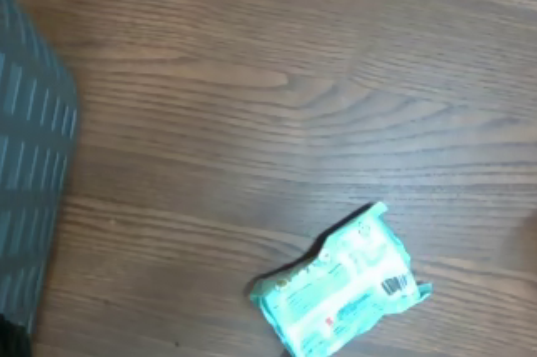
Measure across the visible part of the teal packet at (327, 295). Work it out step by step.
Actual span ≈ 10.9 cm
Edges: (275, 329), (404, 248)
Span in pixels = √((404 - 275)² + (329 - 248)²) = 152 px
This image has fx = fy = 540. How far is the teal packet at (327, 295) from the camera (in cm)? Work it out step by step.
Depth = focal length × actual span / span in pixels = 540 × 10.9 / 152 = 38.7 cm
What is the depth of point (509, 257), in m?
0.421
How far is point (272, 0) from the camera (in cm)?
43.3
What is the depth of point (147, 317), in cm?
40.6
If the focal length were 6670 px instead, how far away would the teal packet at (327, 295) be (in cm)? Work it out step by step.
Depth = focal length × actual span / span in pixels = 6670 × 10.9 / 152 = 478.3 cm
